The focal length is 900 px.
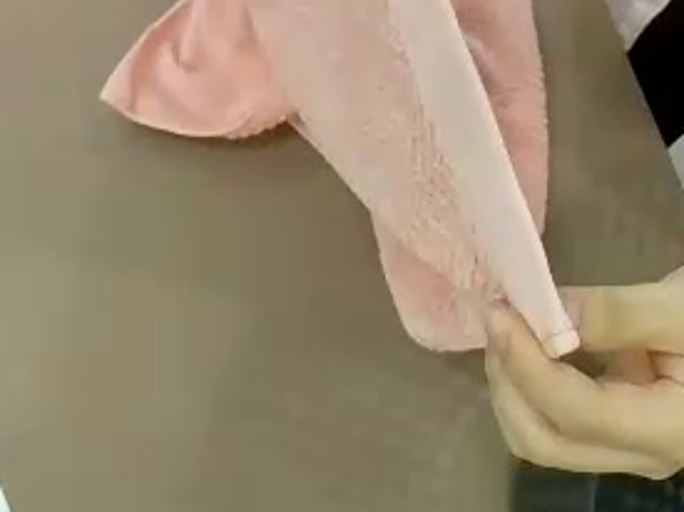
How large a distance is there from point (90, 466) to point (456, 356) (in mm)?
283

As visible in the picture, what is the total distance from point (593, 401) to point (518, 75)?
1.537ft

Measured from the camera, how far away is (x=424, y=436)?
657 millimetres

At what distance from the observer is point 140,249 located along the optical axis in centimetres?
65.3

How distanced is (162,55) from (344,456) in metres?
0.334

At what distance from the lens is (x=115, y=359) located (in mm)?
634

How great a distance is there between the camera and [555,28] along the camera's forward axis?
0.748 m

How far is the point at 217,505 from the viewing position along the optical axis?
2.046 ft

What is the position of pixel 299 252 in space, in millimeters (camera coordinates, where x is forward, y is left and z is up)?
(671, 32, 3)

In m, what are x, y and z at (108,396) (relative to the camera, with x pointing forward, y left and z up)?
(0.627, 0.169, -0.098)

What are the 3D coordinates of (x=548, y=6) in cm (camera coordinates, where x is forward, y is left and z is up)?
(75.2, -17.5, 22.0)

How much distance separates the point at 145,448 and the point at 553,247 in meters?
0.351

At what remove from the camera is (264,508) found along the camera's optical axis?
62.8 centimetres

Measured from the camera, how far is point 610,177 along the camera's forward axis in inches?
28.58

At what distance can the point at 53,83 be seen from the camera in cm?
66.8

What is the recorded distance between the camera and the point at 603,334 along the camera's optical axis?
31.3 cm

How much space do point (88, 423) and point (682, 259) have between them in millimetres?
495

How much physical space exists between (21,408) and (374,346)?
0.866 ft
